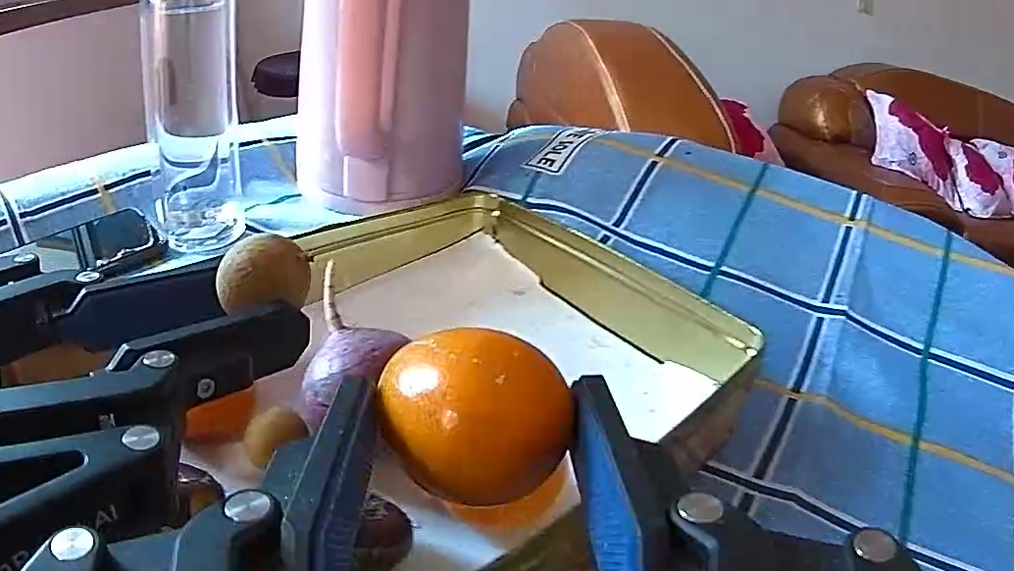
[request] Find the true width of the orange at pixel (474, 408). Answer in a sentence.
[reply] It measures about 0.035 m.
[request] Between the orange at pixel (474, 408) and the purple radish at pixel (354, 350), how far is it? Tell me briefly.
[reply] About 0.120 m.
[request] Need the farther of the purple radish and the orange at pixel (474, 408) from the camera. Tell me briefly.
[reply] Probably the purple radish.
